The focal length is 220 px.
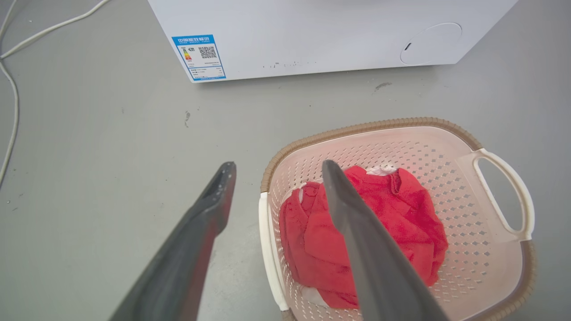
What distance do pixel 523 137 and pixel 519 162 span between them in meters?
0.07

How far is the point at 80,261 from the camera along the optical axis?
366mm

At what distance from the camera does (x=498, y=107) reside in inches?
18.88

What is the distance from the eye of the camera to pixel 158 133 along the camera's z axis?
1.513 feet

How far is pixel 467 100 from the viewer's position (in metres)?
0.49

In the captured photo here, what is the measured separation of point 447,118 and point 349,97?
22.1 centimetres

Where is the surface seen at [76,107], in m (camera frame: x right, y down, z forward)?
(-0.480, -0.107, 0.488)

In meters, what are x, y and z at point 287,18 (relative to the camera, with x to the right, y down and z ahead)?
(0.007, -0.220, 0.350)

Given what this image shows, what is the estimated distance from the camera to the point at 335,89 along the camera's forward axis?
0.50 meters

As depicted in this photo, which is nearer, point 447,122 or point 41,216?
point 447,122

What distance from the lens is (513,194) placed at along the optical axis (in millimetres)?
401

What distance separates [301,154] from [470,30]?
0.42 meters

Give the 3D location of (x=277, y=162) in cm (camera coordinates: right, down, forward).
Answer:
(-0.8, 1.1, 26.9)

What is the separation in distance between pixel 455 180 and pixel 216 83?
0.50 m

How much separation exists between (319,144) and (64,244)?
0.49 metres

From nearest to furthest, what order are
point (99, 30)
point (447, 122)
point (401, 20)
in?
point (447, 122)
point (401, 20)
point (99, 30)

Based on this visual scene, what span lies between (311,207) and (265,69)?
29.2 cm

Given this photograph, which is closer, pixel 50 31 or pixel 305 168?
pixel 305 168

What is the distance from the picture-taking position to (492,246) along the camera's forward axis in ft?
0.87

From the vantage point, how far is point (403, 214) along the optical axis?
35.2 cm

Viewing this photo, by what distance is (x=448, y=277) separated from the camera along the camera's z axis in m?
0.30

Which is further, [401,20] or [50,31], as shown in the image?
[50,31]

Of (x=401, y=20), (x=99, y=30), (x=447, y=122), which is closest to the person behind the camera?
(x=447, y=122)
